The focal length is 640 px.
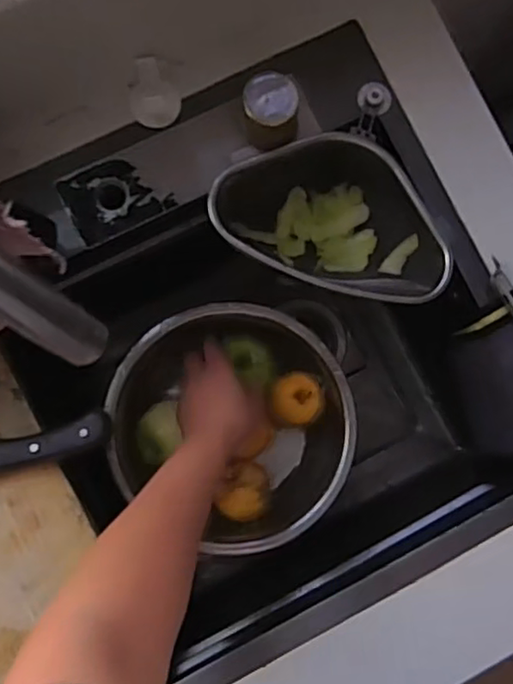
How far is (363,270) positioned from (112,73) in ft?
0.912

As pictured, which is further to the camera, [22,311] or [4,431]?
[4,431]

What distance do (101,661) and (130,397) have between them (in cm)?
38.7

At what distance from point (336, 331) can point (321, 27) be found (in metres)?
0.332

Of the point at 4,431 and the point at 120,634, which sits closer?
the point at 120,634

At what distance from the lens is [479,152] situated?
575 millimetres

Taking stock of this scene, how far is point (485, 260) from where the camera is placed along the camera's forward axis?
0.562m

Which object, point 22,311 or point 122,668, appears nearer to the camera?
point 22,311

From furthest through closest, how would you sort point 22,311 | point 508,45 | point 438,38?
1. point 508,45
2. point 438,38
3. point 22,311

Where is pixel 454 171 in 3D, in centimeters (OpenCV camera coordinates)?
(17.6, -15.1, 57.5)

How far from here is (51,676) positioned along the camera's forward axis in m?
0.296

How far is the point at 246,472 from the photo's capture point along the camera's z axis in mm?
672

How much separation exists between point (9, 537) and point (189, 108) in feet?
1.295

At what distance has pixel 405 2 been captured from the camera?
0.589 m

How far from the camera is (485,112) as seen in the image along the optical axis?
1.918 ft

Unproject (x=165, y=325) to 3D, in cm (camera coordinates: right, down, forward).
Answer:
(-9.2, -1.6, 66.3)

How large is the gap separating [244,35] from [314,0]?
2.65 inches

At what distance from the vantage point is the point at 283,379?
68.7 cm

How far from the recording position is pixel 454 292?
23.49 inches

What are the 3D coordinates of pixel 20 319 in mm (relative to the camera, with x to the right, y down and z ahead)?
(-94, -9, 262)

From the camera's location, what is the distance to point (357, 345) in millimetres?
781

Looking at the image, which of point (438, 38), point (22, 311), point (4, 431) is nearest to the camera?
point (22, 311)

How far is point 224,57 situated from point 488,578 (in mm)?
530
